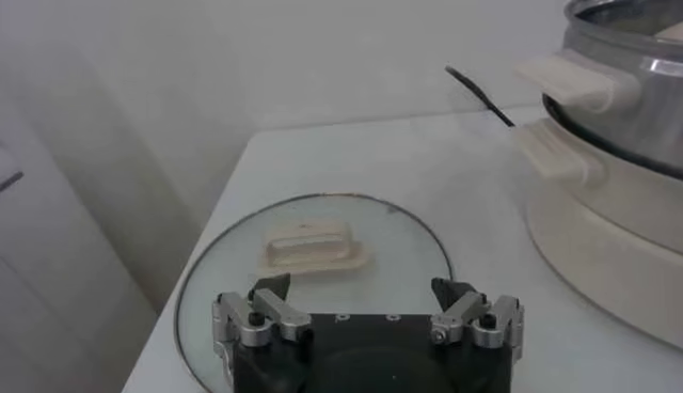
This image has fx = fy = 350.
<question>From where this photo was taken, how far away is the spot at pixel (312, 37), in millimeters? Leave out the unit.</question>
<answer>571</answer>
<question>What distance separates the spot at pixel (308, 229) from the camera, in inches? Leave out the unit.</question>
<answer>12.9</answer>
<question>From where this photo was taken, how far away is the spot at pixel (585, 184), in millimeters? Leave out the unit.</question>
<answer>268</answer>
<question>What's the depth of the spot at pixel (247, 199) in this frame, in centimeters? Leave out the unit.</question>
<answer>49.1</answer>
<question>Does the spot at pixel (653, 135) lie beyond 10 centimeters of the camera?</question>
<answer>Yes.</answer>
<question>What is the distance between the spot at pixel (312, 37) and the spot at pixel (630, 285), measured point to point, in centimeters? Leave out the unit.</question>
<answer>52.3</answer>
